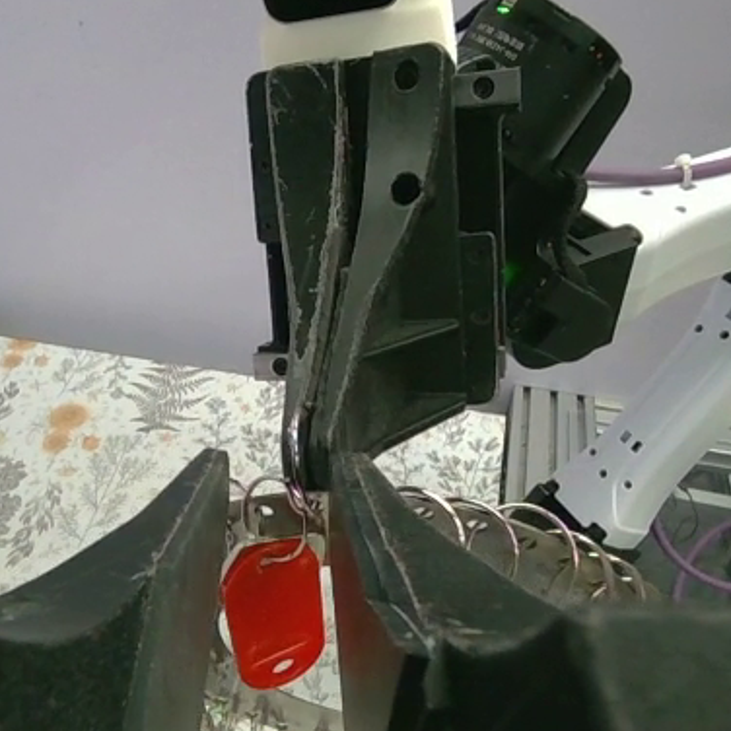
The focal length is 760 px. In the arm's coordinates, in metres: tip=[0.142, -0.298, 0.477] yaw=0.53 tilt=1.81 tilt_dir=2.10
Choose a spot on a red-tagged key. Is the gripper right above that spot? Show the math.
Red-tagged key: pixel (273, 597)
Going straight down, the gripper lands at: (274, 528)
Gap right in the image ≈ 0.000 m
Gap up in the image ≈ -0.008 m
Image right, in the arm's axes = (cos(yaw), sin(yaw)) = (cos(0.53), sin(0.53)) = (0.863, 0.506)
Image up, in the arm's axes = (-sin(yaw), cos(yaw)) = (-0.506, 0.863)
Move = gap right * image right + gap up * image up = 0.000 * (0.863, 0.506) + (-0.008) * (-0.506, 0.863) = (0.004, -0.007) m
Target = tip + move = (0.142, -0.298) + (0.004, -0.007) = (0.146, -0.305) m
Length of the move = sqrt(0.004^2 + (-0.007)^2) = 0.008 m
Lined up (within 0.02 m)? 0.008 < 0.02, so yes
